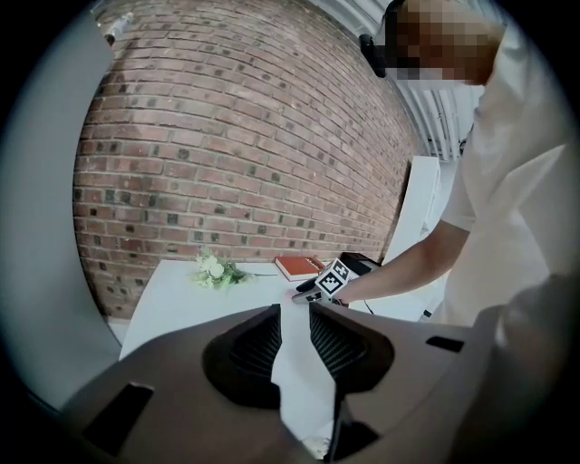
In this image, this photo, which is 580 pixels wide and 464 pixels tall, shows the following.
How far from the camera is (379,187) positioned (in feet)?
3.117

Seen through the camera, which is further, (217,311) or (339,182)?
(339,182)

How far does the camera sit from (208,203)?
0.462 metres

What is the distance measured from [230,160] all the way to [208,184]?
4.69 inches

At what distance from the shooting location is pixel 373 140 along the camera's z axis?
0.769 meters

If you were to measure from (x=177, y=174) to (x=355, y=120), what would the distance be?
0.964 m

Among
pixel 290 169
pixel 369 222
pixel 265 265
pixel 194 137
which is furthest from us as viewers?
pixel 369 222

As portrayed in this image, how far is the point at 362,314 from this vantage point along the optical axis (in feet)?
0.248

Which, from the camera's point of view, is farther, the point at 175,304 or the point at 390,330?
the point at 175,304

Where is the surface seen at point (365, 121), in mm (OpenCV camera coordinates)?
(479, -739, 683)

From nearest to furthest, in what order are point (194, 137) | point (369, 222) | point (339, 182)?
point (194, 137) < point (339, 182) < point (369, 222)

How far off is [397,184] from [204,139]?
1.522m

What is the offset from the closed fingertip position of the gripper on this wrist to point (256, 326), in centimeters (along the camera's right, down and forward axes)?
(-3.0, 0.2, -3.9)

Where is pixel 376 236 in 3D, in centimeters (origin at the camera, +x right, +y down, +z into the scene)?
(78.2, 2.6, 115.9)

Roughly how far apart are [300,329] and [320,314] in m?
0.321

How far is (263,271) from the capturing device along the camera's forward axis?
0.583 metres

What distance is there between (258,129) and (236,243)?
18.93 inches

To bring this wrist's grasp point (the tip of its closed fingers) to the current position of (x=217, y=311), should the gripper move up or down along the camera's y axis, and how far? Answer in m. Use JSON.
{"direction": "down", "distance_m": 0.156}

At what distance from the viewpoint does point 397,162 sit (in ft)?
3.283

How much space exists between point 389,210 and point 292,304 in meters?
1.261

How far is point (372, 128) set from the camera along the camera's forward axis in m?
0.731

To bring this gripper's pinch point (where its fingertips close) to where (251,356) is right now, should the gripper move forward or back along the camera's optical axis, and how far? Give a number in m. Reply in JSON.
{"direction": "back", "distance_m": 0.047}

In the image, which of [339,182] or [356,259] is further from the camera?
[356,259]

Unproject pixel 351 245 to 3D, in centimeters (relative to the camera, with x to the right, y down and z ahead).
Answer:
(44.1, 8.3, 98.2)

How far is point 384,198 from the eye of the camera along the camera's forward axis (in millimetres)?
1034

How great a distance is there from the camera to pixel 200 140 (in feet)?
1.223

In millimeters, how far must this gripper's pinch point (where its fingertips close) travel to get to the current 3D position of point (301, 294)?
344
